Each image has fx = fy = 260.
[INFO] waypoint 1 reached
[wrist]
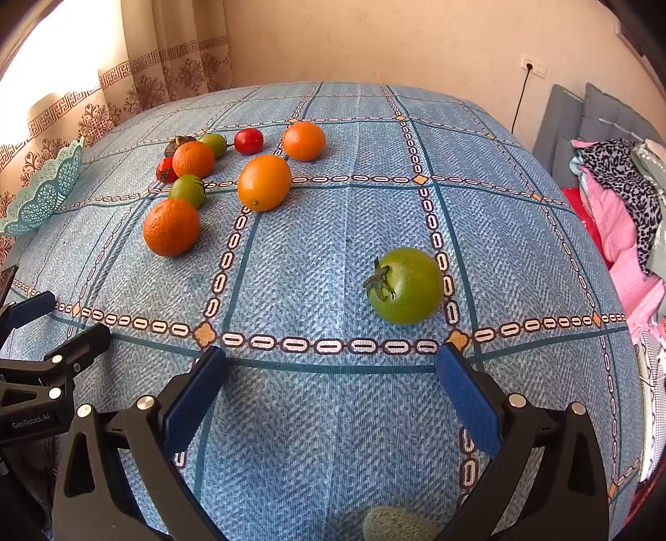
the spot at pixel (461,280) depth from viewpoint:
130 millimetres
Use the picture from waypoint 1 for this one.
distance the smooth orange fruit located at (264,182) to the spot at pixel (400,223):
91 millimetres
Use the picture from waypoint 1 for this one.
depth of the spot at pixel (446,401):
96 millimetres
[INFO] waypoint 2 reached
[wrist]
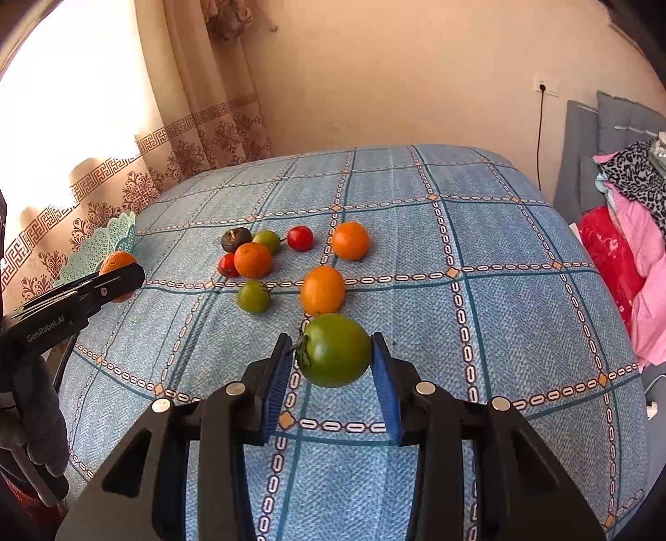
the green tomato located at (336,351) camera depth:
100 millimetres
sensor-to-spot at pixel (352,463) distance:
128 millimetres
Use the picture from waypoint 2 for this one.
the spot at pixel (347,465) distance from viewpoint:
127 millimetres
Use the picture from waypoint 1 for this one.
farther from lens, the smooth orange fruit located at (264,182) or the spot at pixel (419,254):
the smooth orange fruit located at (264,182)
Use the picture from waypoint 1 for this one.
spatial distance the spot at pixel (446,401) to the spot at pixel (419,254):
67 millimetres
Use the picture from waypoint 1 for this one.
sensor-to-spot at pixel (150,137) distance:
276 millimetres
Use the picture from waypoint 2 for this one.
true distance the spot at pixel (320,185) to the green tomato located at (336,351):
336 millimetres
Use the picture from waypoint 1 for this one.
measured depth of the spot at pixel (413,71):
888 millimetres
